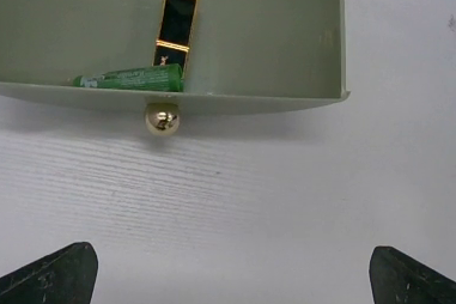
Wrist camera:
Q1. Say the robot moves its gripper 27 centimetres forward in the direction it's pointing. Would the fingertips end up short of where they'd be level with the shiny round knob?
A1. no

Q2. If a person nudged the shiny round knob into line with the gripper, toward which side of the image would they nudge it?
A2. right

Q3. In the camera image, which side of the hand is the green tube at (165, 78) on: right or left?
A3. left

